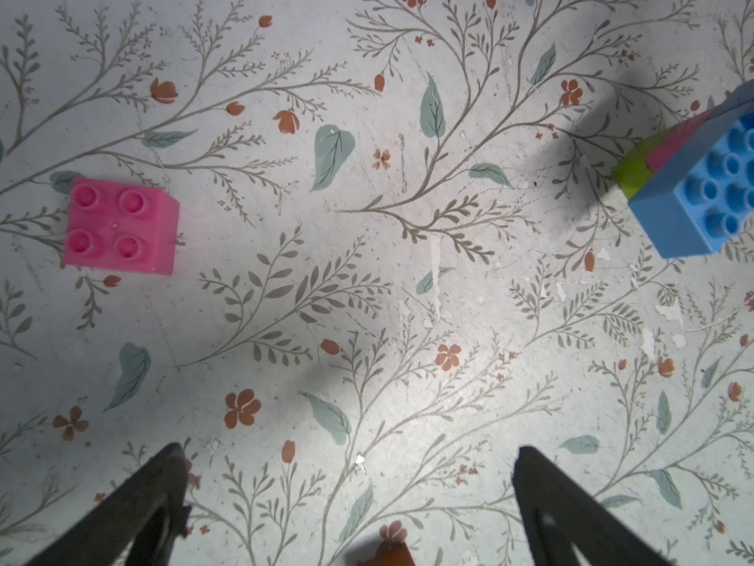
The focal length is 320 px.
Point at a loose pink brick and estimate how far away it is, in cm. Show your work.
Pixel: (120, 225)
Endpoints: (117, 270), (127, 184)
Apparent size = √((127 − 117)² + (270 − 184)²) = 87 px
True size ≈ 3.2 cm
Depth = focal length × true size / apparent size = 320 × 3.2 / 87 = 11.8 cm
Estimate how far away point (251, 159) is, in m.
0.15
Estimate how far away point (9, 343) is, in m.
0.13
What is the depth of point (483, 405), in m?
0.17
